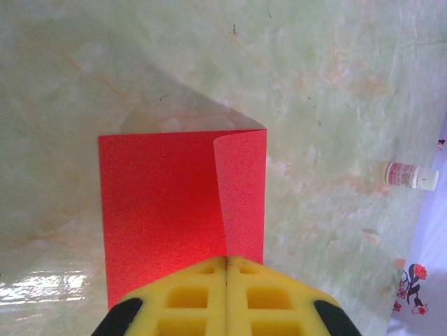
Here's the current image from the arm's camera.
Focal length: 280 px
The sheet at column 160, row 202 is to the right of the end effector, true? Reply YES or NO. NO.
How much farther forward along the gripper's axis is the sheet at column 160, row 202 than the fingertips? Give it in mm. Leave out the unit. 28
